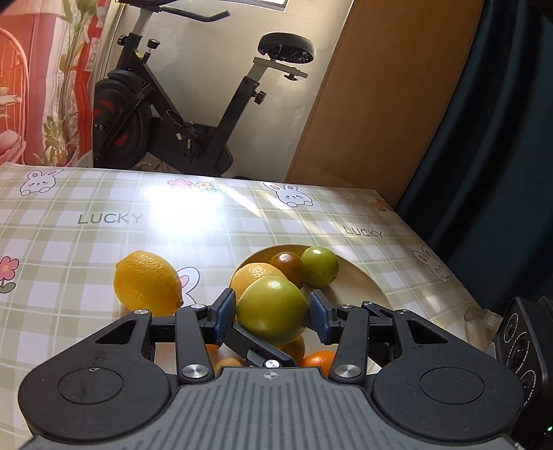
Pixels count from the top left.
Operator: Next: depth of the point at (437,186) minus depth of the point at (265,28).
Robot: -13.1 inches
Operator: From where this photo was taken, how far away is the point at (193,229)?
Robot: 12.3 inches
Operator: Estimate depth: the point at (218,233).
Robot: 12.7 inches
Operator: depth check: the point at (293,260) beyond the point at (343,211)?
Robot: nope
